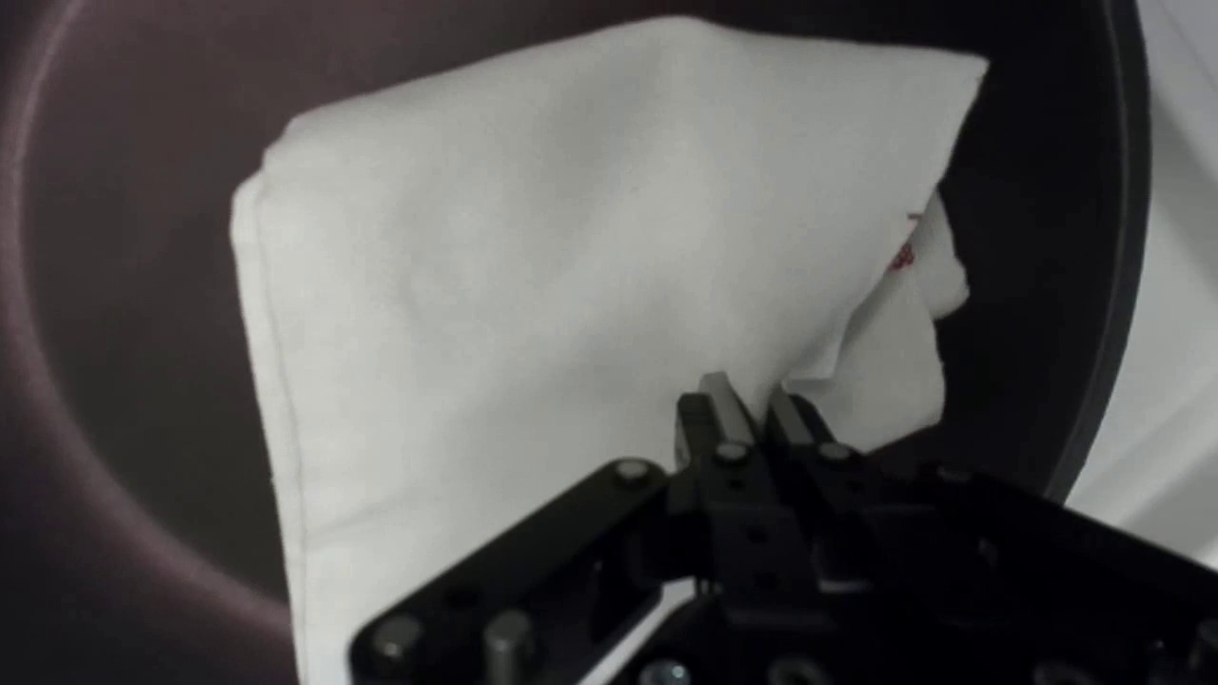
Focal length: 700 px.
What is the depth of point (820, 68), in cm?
16.6
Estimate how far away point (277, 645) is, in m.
0.219
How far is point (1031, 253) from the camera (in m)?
0.167
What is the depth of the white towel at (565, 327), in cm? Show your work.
Real size ≈ 17.3 cm
Edges: (262, 414), (911, 229)
Size in the image = sqrt((911 - 262)^2 + (414 - 229)^2) = 675 px
Distance from the camera = focal length * real size / size in the image = 700 * 17.3 / 675 = 17.9 cm
